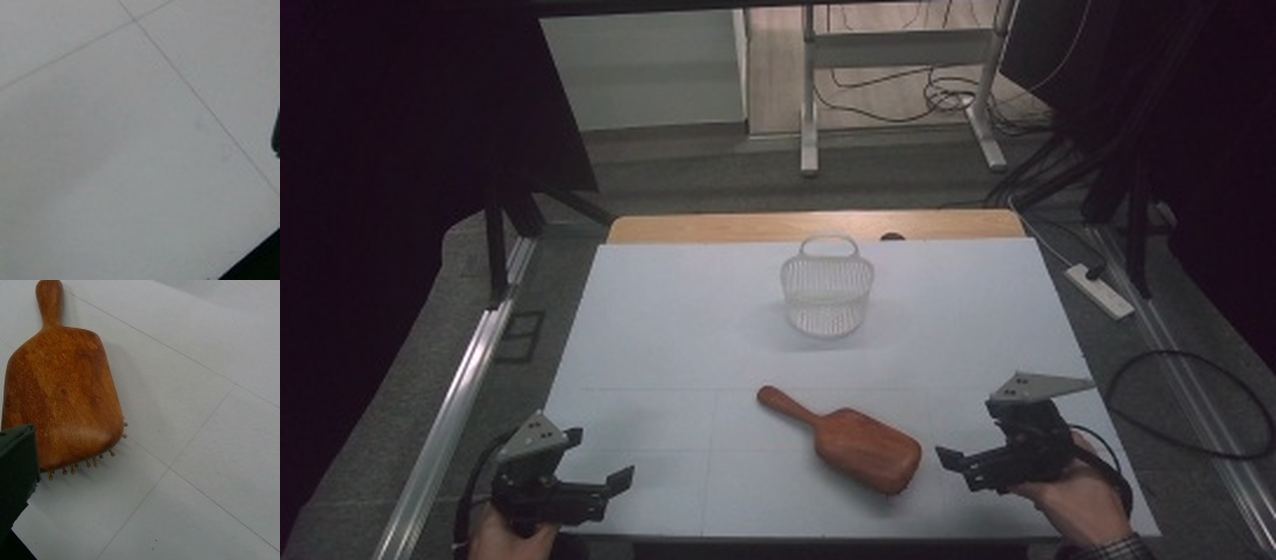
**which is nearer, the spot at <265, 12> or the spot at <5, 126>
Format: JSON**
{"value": "spot at <5, 126>"}

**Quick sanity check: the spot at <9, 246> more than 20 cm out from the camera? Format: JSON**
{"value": false}

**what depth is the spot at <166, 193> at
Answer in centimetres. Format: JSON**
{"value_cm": 20.2}

